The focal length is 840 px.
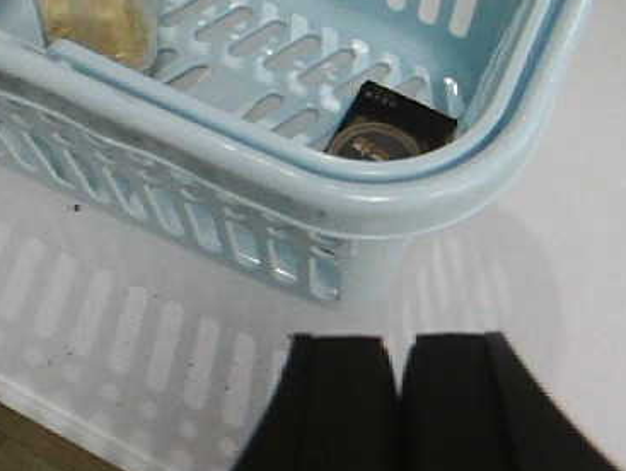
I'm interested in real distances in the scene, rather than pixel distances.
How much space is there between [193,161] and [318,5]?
25.9cm

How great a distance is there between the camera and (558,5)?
0.871 feet

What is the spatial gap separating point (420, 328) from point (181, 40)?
0.682 feet

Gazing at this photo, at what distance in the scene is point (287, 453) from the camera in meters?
0.091

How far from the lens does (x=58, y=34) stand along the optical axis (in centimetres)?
39.0

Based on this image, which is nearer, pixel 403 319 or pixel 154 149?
pixel 154 149

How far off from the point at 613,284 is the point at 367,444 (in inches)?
14.31

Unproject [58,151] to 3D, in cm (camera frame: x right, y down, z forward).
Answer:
(-10.6, -3.6, 36.4)

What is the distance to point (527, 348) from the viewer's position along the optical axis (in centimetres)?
40.8

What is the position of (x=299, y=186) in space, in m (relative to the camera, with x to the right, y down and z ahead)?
(-0.004, -0.014, 0.234)

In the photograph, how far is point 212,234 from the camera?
15.32 inches

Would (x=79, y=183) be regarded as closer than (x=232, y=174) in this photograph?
No

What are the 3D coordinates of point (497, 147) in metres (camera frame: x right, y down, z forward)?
(0.054, -0.025, 0.240)

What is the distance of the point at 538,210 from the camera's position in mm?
440

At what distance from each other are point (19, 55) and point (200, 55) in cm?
22.5

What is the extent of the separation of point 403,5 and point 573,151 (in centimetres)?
12.5

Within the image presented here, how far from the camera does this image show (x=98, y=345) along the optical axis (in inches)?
15.92

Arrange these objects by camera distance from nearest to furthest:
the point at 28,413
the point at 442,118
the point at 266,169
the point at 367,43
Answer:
the point at 266,169 → the point at 28,413 → the point at 442,118 → the point at 367,43

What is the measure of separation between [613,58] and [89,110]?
0.347 metres

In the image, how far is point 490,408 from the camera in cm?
9.6

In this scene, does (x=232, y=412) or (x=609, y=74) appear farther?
(x=609, y=74)

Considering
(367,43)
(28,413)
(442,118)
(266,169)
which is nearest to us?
(266,169)

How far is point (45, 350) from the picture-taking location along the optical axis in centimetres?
40.3
